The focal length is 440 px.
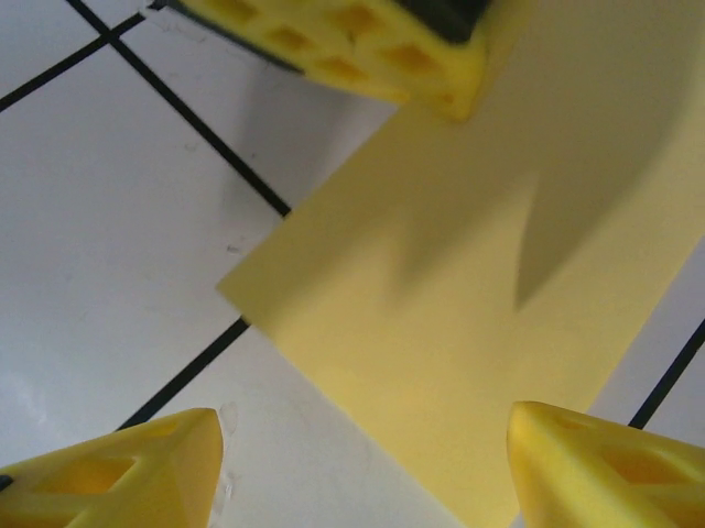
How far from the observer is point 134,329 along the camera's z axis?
11.8 centimetres

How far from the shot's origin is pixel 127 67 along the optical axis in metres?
0.137

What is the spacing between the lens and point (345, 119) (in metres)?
0.140

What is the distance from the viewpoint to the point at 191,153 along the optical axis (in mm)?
132

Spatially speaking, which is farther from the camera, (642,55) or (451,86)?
(642,55)

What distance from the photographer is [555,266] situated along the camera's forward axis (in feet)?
0.441

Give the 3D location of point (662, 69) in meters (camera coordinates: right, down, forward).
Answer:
(0.113, -0.072, 0.157)

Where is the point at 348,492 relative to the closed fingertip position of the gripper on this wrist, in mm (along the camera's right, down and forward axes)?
(-3, 24, 20)

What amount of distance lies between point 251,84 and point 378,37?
0.088m

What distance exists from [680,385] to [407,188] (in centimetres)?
10.1

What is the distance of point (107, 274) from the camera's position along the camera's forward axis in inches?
4.75

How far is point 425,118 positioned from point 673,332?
10.2 centimetres

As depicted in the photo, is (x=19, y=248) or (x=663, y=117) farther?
(x=663, y=117)

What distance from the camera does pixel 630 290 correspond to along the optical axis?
0.442 feet

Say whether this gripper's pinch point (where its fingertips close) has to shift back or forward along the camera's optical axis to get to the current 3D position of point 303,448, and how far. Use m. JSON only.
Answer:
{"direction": "forward", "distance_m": 0.021}

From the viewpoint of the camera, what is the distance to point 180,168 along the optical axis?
0.131m

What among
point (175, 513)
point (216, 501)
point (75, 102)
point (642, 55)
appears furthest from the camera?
point (642, 55)

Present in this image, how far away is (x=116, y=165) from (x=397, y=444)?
0.114 meters

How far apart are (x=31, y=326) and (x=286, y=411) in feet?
0.237

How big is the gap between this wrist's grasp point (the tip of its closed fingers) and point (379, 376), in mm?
29

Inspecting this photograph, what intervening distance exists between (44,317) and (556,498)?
0.419 feet

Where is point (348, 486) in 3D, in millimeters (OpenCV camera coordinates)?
(-1, 57, 113)

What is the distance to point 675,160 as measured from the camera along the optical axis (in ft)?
0.487

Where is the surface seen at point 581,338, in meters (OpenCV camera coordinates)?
(0.068, 0.021, 0.129)

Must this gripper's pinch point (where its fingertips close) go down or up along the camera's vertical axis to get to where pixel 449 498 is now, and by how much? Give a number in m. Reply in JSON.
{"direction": "down", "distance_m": 0.027}

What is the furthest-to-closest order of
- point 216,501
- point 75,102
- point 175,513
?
point 75,102 → point 216,501 → point 175,513
